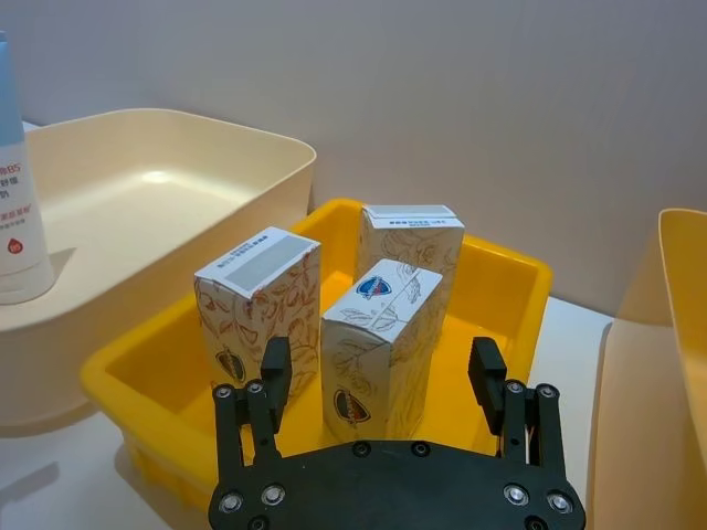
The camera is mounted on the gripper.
**Depth-wise, which is further back, the surface at [684, 290] or the cartons at [256, 299]? Tell me briefly.**
The surface at [684, 290] is further away.

**please estimate depth for the surface at [370, 358]
In millimeters, please. A rough figure will do. Tell me briefly.**
Looks like 183 mm.

**Quick one: depth of the surface at [558, 226], in millimeters? A rough figure will do. Tell me briefly.**
I'd estimate 382 mm.

**Using depth, how far is the surface at [463, 378] from the cartons at [256, 299], in millimeters? A rough figure will do. Tell me briefly.**
169 mm

